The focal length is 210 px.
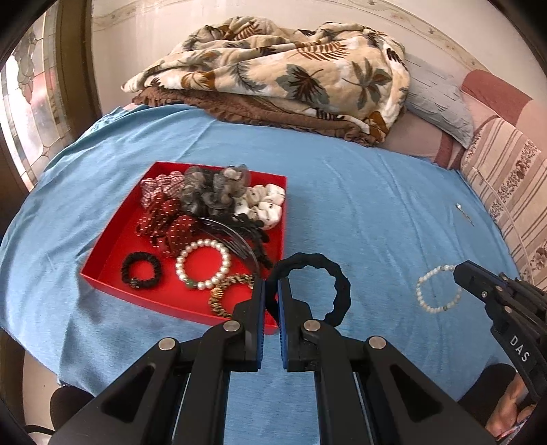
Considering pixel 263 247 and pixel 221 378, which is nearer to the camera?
pixel 221 378

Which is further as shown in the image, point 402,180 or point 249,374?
point 402,180

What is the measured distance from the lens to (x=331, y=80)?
428 mm

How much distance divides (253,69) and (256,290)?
569mm

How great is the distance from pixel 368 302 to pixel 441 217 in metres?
0.33

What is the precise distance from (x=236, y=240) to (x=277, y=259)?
58 millimetres

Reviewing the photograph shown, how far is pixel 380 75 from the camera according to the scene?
1.338ft

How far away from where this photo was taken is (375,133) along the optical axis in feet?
1.76

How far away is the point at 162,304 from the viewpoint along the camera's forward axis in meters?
0.17

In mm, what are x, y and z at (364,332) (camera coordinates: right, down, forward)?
(110, 123, 209)

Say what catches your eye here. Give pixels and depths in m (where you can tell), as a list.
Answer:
- red tray (113, 240): 0.230 m
- pearl bracelet (202, 264)
- folded leaf-print blanket (274, 75): 0.430 m
- white bead bracelet (434, 291)
- small black hair tie (141, 270)

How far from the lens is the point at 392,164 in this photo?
0.50 m

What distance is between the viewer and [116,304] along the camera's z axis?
184mm

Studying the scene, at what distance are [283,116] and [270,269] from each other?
45.6 centimetres

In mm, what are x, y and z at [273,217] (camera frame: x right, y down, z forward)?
(2, -15, 275)

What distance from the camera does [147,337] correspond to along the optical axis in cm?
17.0

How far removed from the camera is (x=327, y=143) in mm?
510

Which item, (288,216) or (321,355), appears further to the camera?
(288,216)
